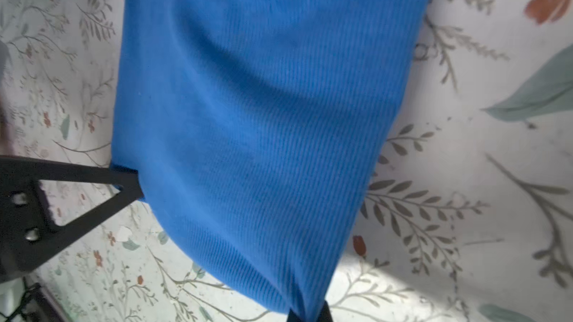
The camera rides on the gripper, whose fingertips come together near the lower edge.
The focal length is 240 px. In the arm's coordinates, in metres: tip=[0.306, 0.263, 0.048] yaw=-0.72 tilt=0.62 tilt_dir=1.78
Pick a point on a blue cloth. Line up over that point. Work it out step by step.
Blue cloth: at (266, 59)
Going straight down, the gripper lands at: (339, 275)
Gap right in the picture ≈ -0.024 m
Gap up in the picture ≈ 0.096 m
Picture right, in the arm's axes = (cos(yaw), sin(yaw)) = (cos(-0.72), sin(-0.72)) = (0.752, -0.659)
Picture up, in the arm's axes = (-sin(yaw), cos(yaw)) = (0.659, 0.752)
Move = gap right × picture right + gap up × picture up = -0.024 × (0.752, -0.659) + 0.096 × (0.659, 0.752) = (0.045, 0.088) m
Target = tip + move = (0.306, 0.263) + (0.045, 0.088) = (0.351, 0.351) m
Length of the move = √(0.045² + 0.088²) = 0.099 m
Lined up to begin with (within 0.02 m)? 0.099 ≥ 0.02, so no
